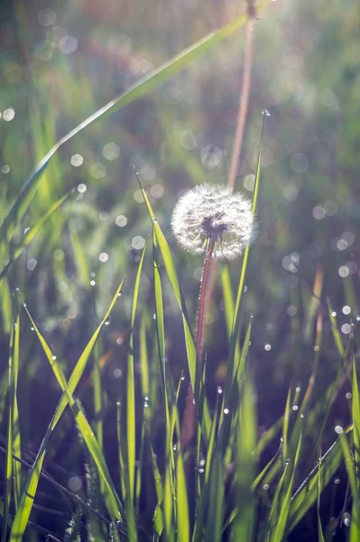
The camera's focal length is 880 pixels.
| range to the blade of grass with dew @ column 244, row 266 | 0.41 m |
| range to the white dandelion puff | 0.45 m |
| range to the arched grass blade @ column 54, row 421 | 0.39 m |
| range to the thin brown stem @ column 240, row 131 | 0.55 m |
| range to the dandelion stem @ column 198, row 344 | 0.44 m |
